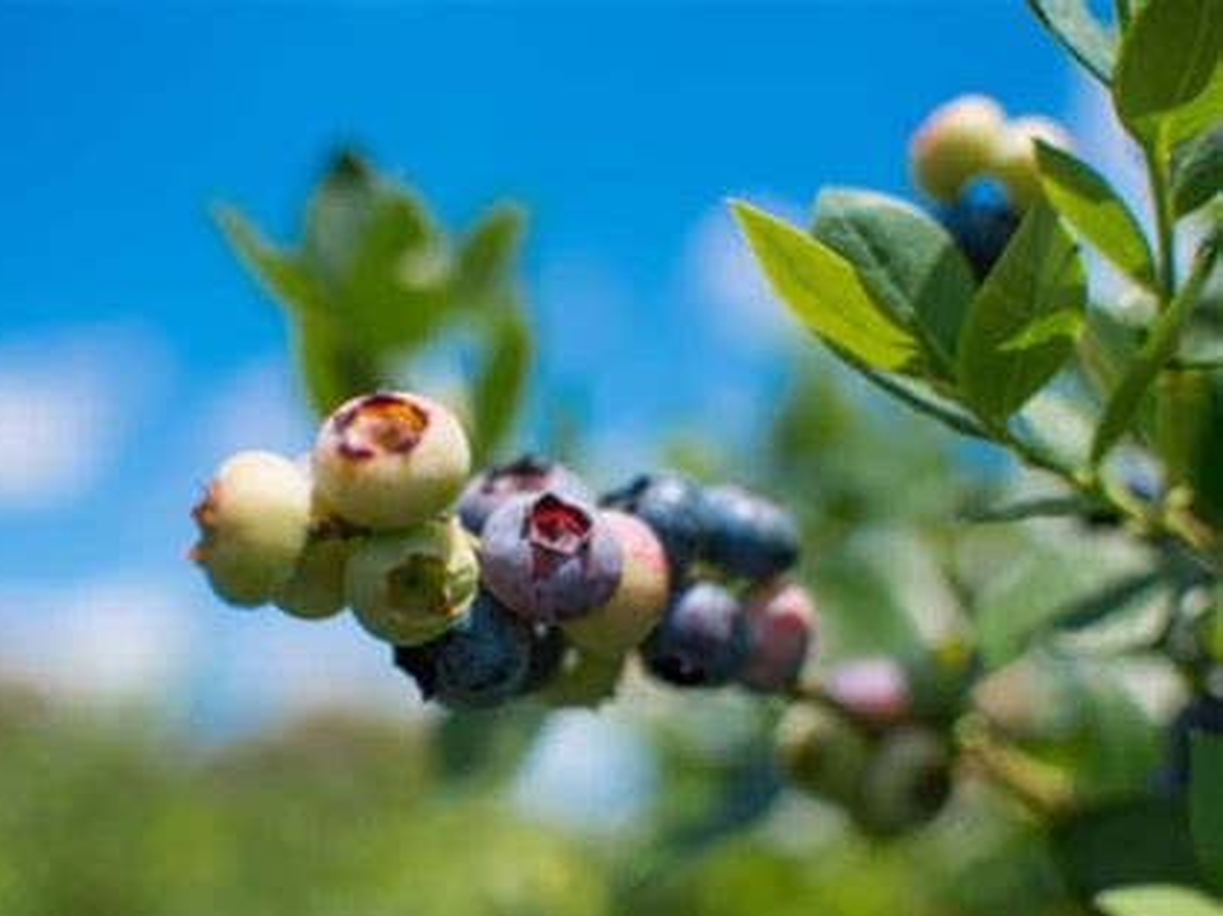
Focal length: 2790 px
[INFO] the dark purple berry near <474, 657> / the green leaf near <1023, 319> distance: 6 cm
[INFO] est. length of the blueberry cluster near <509, 561>: 6 cm
[INFO] the blueberry cluster near <509, 561> range from camera: 26 cm
